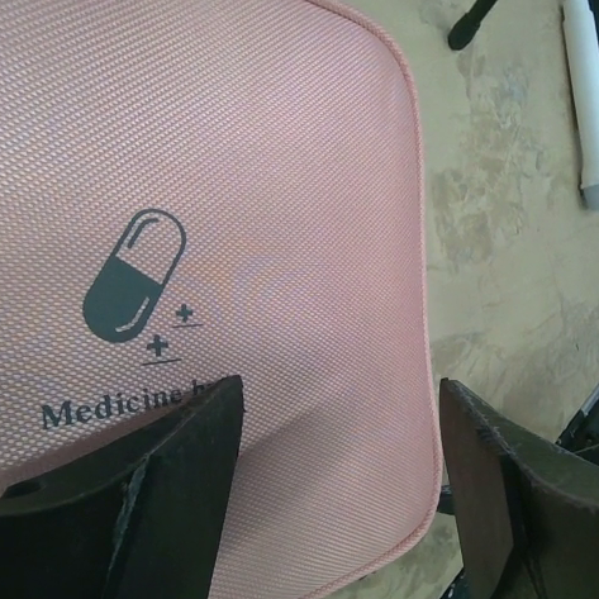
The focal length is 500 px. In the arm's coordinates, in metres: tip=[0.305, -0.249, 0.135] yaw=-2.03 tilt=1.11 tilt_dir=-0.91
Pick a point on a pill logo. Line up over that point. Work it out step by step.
Pill logo: at (126, 290)
Spot straight below the gripper: (296, 386)
Gap right in the picture ≈ -0.056 m
Gap up in the picture ≈ 0.027 m
Picture right, in the arm's axes = (cos(yaw), sin(yaw)) = (cos(-2.03), sin(-2.03)) = (-0.443, -0.896)
Picture up, in the arm's axes = (-sin(yaw), cos(yaw)) = (0.896, -0.443)
Move = gap right · picture right + gap up · picture up = -0.056 · (-0.443, -0.896) + 0.027 · (0.896, -0.443) = (0.049, 0.038) m
Target = tip + move = (0.305, -0.249) + (0.049, 0.038) = (0.354, -0.211) m
Distance to move = √(0.049² + 0.038²) = 0.062 m
Lined up before the move (within 0.02 m)? 0.062 ≥ 0.02, so no
